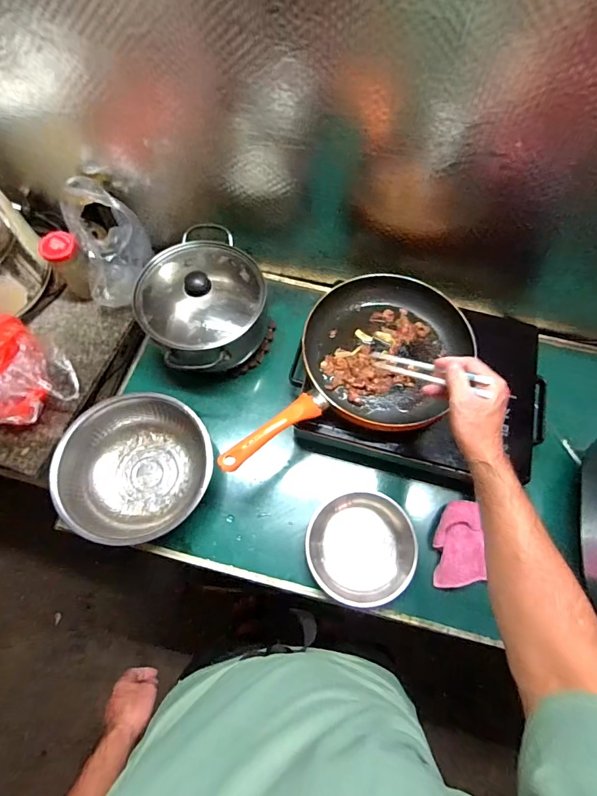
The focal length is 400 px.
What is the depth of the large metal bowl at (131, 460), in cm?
65.1
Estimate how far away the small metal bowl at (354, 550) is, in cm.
63.6
